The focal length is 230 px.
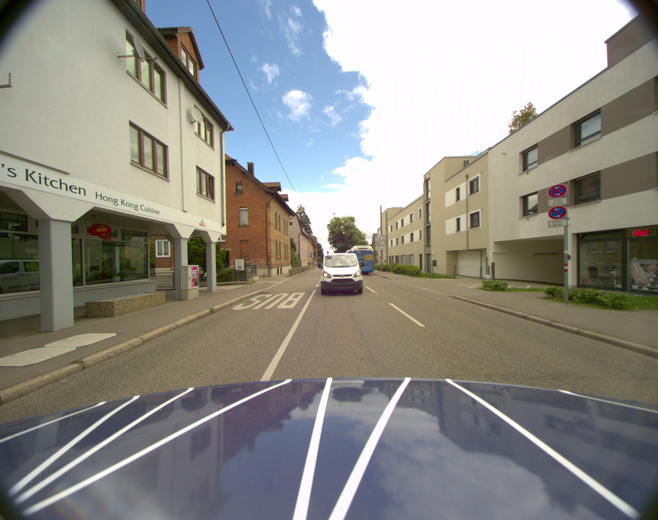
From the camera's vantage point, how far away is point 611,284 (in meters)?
11.4

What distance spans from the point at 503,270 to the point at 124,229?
74.3ft

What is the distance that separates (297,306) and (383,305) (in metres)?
3.27

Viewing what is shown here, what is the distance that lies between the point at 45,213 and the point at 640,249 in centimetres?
2219

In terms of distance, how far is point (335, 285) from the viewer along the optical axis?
34.8 ft

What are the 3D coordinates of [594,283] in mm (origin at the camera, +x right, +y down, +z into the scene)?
(13136, 1058, 11470)

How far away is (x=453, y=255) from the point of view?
2412 centimetres

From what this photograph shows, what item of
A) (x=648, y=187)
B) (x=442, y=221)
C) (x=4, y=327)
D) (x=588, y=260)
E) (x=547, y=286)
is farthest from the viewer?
(x=442, y=221)

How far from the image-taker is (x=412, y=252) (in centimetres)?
3436

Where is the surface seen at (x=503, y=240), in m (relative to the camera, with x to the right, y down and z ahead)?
(12.00, -1.50, 15.99)

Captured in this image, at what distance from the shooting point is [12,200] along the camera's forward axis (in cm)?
458

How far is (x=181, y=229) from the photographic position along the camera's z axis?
9.46 metres

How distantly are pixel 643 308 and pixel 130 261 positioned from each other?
35.6m

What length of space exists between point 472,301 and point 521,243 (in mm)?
11772

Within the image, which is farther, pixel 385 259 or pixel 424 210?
pixel 385 259

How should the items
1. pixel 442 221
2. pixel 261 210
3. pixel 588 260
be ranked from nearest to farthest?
pixel 588 260 < pixel 261 210 < pixel 442 221

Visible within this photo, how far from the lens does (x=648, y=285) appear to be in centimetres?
892

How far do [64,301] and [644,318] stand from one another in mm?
14270

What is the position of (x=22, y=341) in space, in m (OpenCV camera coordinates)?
(-6.66, 1.71, 5.00)

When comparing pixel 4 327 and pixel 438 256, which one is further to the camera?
pixel 438 256

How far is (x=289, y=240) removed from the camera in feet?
109

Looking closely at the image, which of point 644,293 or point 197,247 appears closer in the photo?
point 644,293

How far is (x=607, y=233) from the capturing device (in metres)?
11.4
